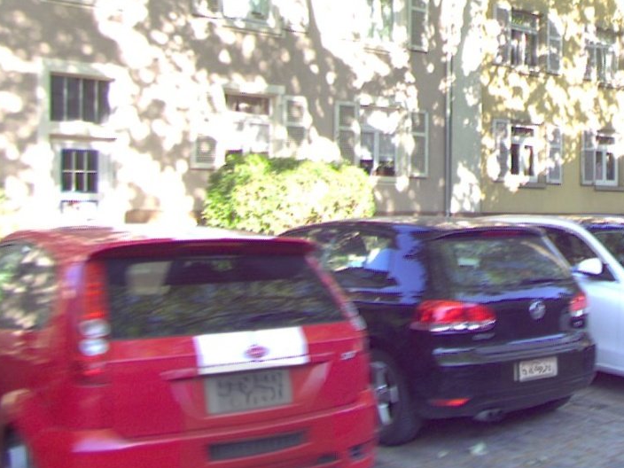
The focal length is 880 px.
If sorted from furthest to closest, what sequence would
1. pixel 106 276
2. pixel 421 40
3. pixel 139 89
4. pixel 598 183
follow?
1. pixel 598 183
2. pixel 421 40
3. pixel 139 89
4. pixel 106 276

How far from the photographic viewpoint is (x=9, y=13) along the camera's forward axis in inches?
639

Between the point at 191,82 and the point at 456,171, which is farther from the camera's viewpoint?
the point at 456,171

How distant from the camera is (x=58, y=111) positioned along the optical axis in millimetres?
16939

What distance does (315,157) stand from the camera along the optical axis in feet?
63.9

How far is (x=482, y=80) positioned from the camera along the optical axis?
71.9 ft

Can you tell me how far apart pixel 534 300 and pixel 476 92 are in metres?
16.8

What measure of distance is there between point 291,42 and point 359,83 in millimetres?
1887

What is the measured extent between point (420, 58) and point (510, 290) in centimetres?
1596

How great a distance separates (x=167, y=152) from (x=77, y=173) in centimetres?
169

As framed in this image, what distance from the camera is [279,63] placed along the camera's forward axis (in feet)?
62.2

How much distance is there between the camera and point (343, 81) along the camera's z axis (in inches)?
779

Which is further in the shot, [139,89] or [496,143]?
[496,143]

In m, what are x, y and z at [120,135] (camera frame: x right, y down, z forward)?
(-3.49, -1.80, 17.31)

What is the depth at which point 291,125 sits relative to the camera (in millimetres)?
19072

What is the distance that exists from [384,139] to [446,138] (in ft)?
5.50

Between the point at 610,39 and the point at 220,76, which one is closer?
the point at 220,76

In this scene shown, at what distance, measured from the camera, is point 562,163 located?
23.7m

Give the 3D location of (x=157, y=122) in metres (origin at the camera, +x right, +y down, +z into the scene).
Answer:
(-2.89, -2.08, 17.64)

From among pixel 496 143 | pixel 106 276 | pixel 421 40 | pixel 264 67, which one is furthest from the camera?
pixel 496 143

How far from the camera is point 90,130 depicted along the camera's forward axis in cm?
1702

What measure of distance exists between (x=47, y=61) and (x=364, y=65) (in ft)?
22.4

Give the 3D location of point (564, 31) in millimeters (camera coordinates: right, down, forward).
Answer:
(7015, -5442, 23677)
